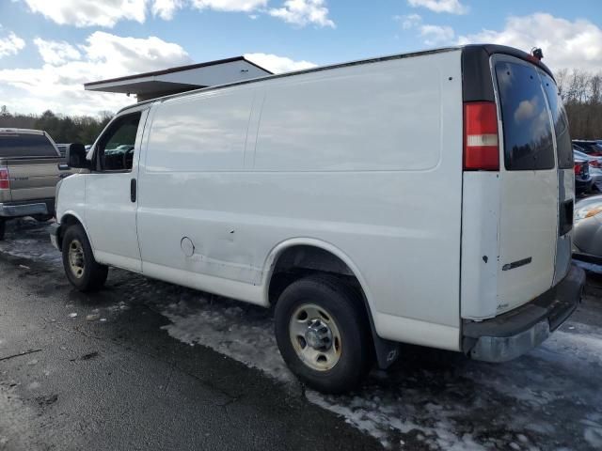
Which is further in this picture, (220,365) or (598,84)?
(598,84)

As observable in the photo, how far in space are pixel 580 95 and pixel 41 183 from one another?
190 feet

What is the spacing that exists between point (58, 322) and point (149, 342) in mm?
1241

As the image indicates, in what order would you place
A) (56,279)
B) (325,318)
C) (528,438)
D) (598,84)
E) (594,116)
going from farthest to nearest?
(598,84)
(594,116)
(56,279)
(325,318)
(528,438)

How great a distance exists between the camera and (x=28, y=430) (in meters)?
2.94

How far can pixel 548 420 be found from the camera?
2891mm

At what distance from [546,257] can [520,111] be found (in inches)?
37.4

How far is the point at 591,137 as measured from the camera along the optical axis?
4172 cm

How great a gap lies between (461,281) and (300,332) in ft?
4.16

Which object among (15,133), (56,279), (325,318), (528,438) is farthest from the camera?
(15,133)

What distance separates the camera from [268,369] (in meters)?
3.64

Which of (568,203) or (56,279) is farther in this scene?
(56,279)

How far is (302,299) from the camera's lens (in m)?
3.25

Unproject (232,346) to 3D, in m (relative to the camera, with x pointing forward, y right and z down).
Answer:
(4.11, -0.59, 1.05)

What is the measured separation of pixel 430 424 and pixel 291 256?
1.42 meters

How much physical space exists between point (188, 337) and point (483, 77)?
3.24 meters

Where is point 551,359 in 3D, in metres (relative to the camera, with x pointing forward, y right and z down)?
(3.67, 1.94, 1.04)

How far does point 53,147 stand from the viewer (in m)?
10.8

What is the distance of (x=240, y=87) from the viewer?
12.2 ft

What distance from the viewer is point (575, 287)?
338 centimetres

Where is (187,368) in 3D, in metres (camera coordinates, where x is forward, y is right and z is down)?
(3.72, -0.89, 1.12)

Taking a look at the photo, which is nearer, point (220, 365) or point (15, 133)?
point (220, 365)

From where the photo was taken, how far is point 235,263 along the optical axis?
3.73 m
